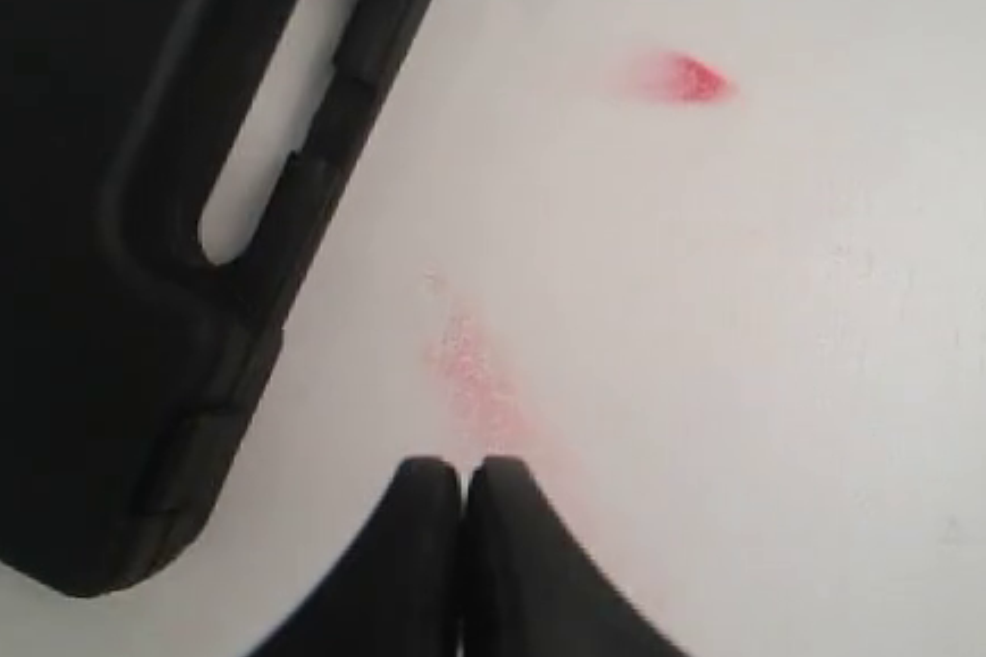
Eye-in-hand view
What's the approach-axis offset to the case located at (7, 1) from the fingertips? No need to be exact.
19 centimeters

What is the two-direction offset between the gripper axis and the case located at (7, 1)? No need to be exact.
11 centimeters left / 4 centimeters up

